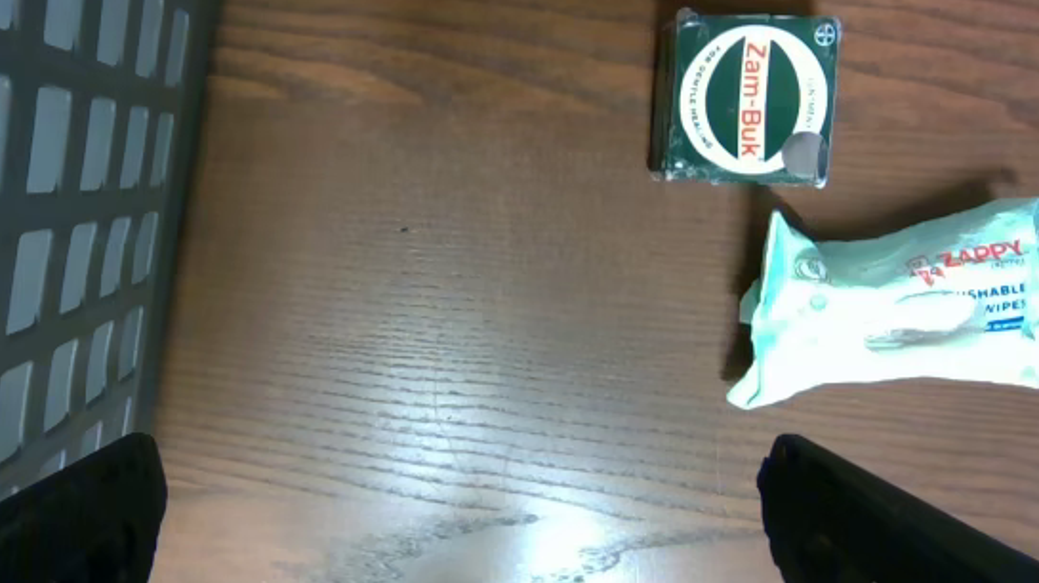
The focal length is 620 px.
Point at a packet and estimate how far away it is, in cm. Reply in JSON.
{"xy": [919, 301], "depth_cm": 22.5}
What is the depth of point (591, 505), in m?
0.278
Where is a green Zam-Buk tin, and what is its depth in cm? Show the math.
Location: (746, 73)
Opposite edges: (656, 93), (834, 103)
Apparent size = sqrt((834 - 656)**2 + (103 - 93)**2) = 178 px
Physical size ~ 6.5 cm
Depth = focal length * physical size / apparent size = 620 * 6.5 / 178 = 22.6 cm
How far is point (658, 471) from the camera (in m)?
0.274
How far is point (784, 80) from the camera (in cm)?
23.2
